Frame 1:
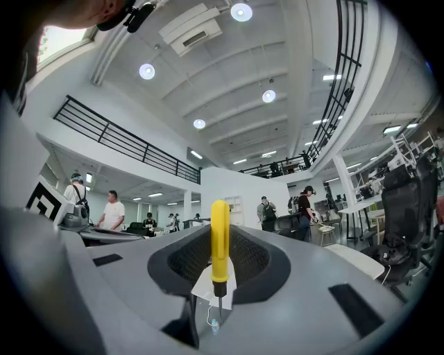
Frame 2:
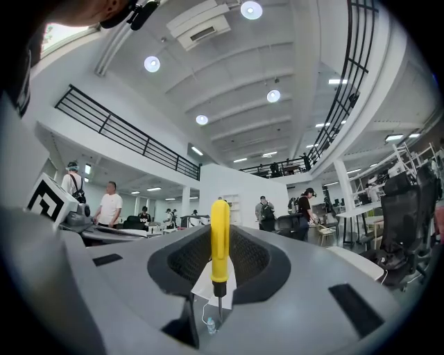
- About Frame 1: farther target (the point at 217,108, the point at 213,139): the point at 213,139
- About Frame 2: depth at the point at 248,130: 593 cm
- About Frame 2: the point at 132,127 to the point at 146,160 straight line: 122 cm
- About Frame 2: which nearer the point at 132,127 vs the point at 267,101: the point at 132,127
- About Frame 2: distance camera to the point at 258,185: 407 cm
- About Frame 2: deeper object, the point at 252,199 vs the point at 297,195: the point at 297,195
